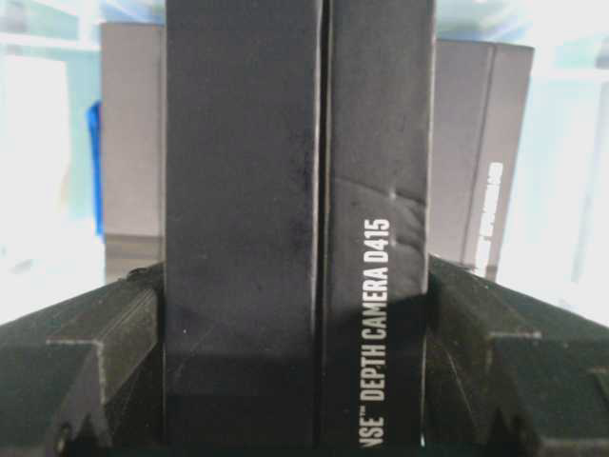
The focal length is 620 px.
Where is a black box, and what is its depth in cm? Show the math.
Location: (382, 38)
Endpoints: (325, 221), (426, 224)
Size in pixels = √((426 - 325)² + (224 - 221)²) = 101 px
True size ≈ 2.0 cm
Distance from the camera = focal length · true size / size in pixels = 620 · 2.0 / 101 = 12.3 cm
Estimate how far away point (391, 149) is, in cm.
12.1
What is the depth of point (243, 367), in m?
0.127
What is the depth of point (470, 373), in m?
0.101
